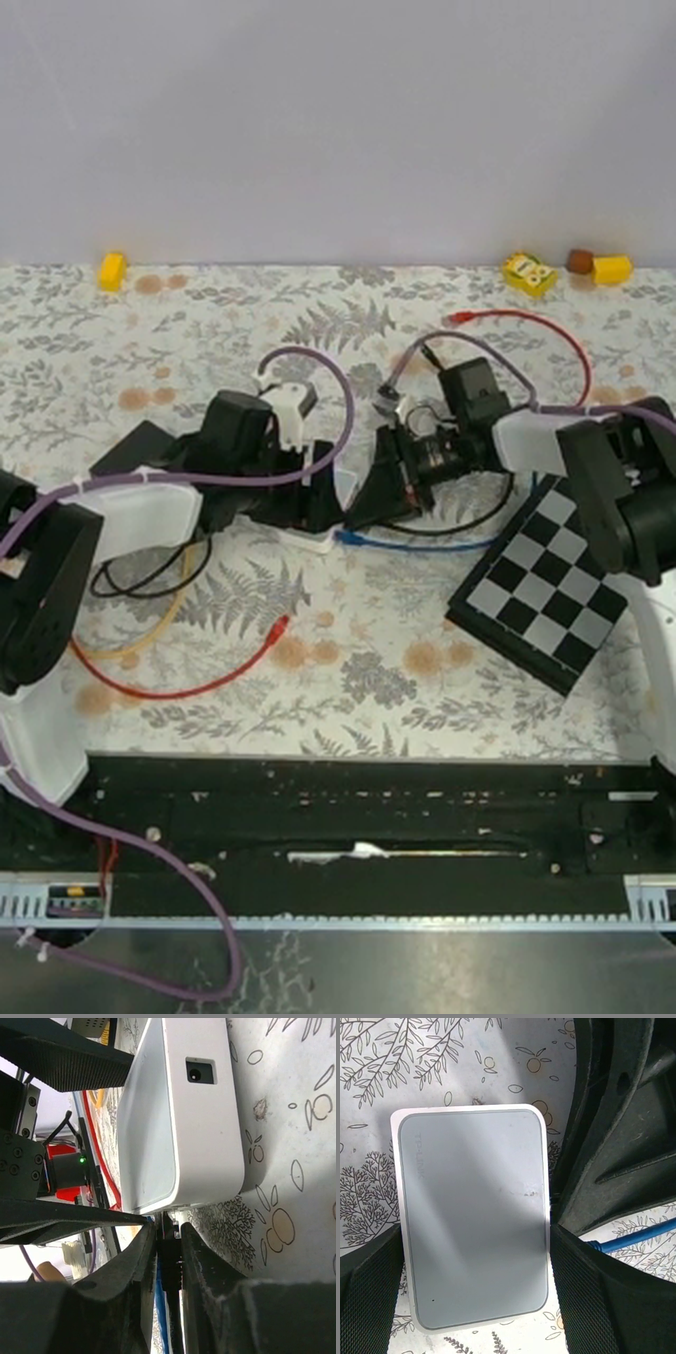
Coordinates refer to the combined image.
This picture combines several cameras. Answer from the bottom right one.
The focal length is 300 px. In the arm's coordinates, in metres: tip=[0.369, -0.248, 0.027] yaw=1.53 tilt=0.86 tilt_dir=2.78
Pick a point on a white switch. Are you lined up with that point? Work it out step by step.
White switch: pixel (473, 1200)
Going straight down, the gripper lands at: (479, 1227)
Offset right in the picture ≈ -0.007 m
Offset up in the picture ≈ 0.015 m
Picture right, in the arm's axes = (cos(yaw), sin(yaw)) = (cos(1.53), sin(1.53)) = (0.041, 0.999)
Picture up, in the arm's axes = (-sin(yaw), cos(yaw)) = (-0.999, 0.041)
Move = offset right · picture right + offset up · picture up = -0.007 · (0.041, 0.999) + 0.015 · (-0.999, 0.041) = (-0.015, -0.006) m
New position = tip + move = (0.369, -0.248) + (-0.015, -0.006) = (0.354, -0.254) m
Length of the move = √((-0.015)² + (-0.006)²) = 0.016 m
Lined up (within 0.02 m)? 0.016 < 0.02, so yes
